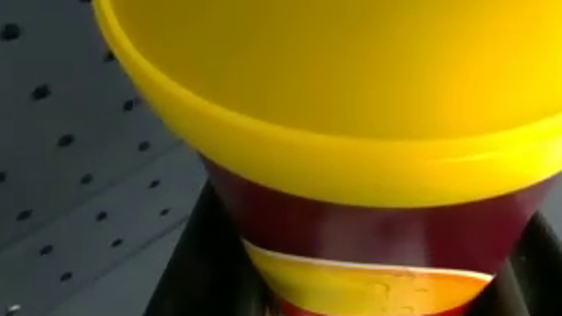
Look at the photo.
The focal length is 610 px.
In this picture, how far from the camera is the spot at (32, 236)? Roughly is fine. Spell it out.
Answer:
twenty-four centimetres
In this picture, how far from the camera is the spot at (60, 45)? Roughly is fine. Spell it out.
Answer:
twenty-one centimetres
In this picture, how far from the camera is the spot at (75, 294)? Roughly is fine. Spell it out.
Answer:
twenty-seven centimetres
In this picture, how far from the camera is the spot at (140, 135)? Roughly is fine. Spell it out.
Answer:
twenty-six centimetres
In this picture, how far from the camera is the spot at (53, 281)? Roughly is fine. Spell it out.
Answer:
twenty-six centimetres
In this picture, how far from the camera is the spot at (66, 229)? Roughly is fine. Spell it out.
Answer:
twenty-five centimetres
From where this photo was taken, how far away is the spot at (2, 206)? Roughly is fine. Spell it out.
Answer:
twenty-three centimetres
